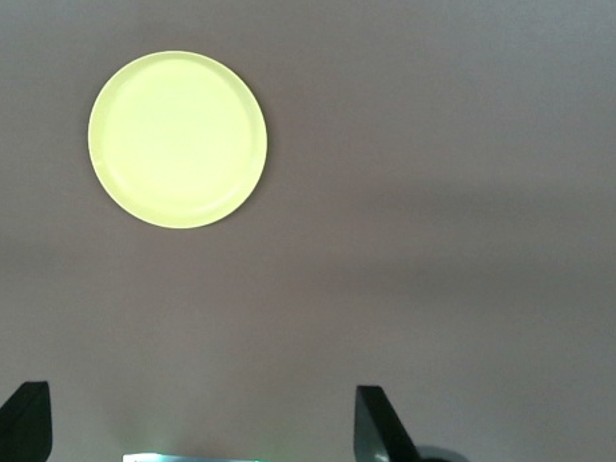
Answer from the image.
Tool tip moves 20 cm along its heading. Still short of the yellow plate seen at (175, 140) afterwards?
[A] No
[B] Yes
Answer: B
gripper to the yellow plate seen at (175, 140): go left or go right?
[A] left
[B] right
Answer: A
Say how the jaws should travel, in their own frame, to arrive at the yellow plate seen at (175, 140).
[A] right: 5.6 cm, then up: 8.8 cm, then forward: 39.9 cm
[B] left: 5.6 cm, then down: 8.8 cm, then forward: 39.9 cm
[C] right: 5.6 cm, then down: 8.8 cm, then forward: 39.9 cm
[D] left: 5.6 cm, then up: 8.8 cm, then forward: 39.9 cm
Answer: D
